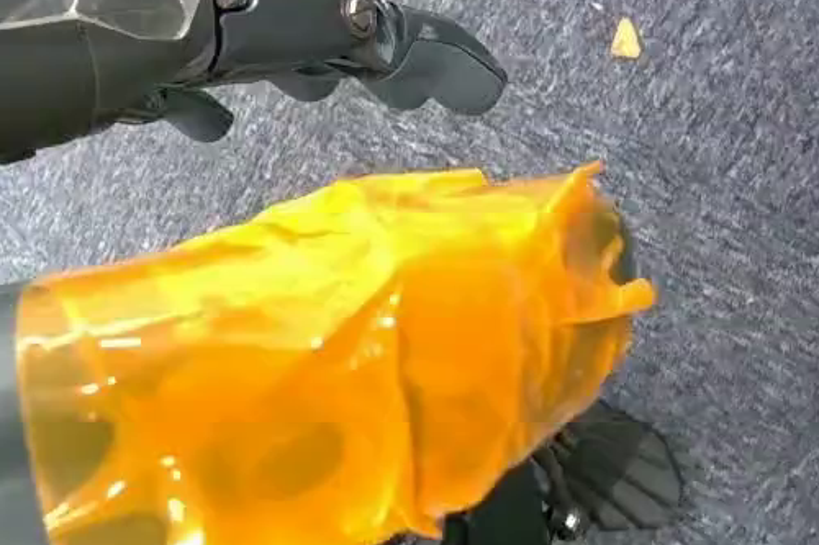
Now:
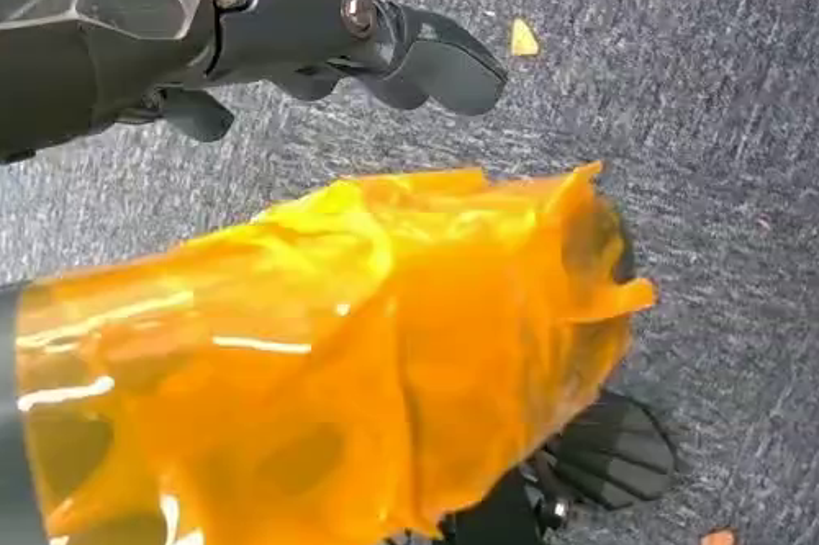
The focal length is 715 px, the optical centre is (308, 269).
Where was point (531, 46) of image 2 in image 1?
[633, 49]
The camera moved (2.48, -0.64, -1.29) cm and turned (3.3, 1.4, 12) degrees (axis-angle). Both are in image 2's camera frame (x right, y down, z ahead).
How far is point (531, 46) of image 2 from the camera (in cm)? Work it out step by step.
Match in image 1: (633, 49)
Lens distortion: small
With the camera's turn undone = (633, 49) rotated by (-3.3, -1.4, -12) degrees = (560, 36)
Parallax in x = 560 − 531 = 29 px
Pixels from centre = 560 − 308 = 252 px
Depth = (focal length × move right − pixels from centre × move ahead) / parallax = (715 × 2.48 − 252 × (-1.29)) / 29 = (1773.2 − (-325.08)) / 29 = 2098.28 / 29 = 72.4 cm
